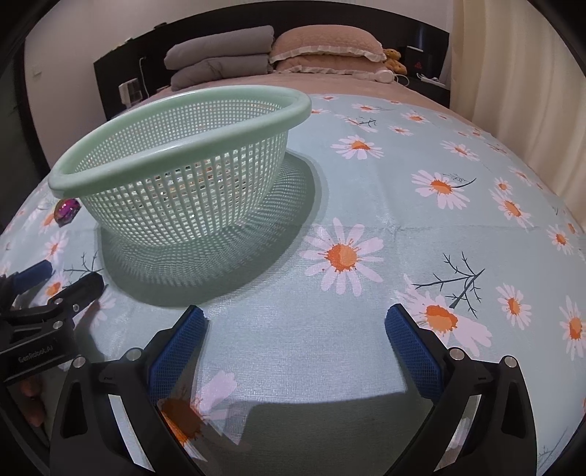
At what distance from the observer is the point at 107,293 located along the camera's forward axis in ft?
0.379

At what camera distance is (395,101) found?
1.470ft

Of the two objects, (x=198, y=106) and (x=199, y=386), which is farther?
(x=198, y=106)

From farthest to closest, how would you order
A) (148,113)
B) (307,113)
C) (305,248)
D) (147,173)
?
(148,113) → (305,248) → (307,113) → (147,173)

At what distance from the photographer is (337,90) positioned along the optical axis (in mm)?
506

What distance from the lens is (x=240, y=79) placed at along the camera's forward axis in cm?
85.5

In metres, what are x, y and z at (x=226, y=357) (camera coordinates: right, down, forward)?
(-0.032, 0.055, 0.096)

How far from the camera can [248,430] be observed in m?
0.070

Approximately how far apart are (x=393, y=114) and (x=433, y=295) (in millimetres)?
379

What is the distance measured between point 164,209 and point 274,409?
0.106 meters

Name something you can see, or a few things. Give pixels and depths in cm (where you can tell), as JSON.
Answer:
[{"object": "basket", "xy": [182, 175], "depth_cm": 8.5}, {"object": "curtain", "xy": [513, 73]}]

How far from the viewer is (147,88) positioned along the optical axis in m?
1.175

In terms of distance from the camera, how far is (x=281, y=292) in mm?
123

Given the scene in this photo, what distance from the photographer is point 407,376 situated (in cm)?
8.5

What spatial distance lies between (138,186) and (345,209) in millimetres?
134

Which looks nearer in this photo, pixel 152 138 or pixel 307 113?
pixel 307 113

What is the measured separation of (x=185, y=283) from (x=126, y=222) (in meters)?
0.052

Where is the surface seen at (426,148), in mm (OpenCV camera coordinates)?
(177, -126, 240)
